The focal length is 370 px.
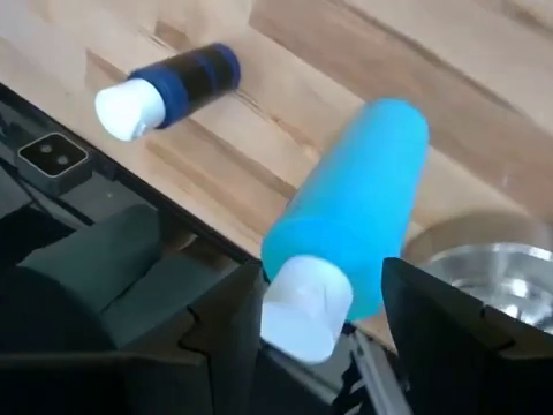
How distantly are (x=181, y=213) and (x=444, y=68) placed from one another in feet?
0.81

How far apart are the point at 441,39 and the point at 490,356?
187mm

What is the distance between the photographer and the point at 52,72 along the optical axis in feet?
1.06

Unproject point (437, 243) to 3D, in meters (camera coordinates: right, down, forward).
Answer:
(0.104, 0.023, 0.235)

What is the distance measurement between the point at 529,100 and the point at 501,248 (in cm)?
8.2

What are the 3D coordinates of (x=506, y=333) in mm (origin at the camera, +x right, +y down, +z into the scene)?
(39, 21, 61)

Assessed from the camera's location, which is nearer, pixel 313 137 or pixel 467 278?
pixel 467 278

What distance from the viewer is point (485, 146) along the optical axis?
8.39 inches

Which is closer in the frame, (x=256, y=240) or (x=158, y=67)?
(x=158, y=67)

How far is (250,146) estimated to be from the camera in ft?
0.93

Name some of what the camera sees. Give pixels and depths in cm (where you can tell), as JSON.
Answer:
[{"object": "metal bowl", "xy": [510, 289], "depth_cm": 20.9}, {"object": "teal bottle", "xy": [349, 218]}, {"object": "blue bottle", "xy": [165, 89], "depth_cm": 19.6}]

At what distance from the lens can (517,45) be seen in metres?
0.18

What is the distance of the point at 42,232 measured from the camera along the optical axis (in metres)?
1.57

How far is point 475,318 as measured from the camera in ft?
0.22

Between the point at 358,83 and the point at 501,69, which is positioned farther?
the point at 358,83

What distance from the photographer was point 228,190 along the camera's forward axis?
12.34 inches

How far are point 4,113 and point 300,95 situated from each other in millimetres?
286

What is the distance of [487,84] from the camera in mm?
196
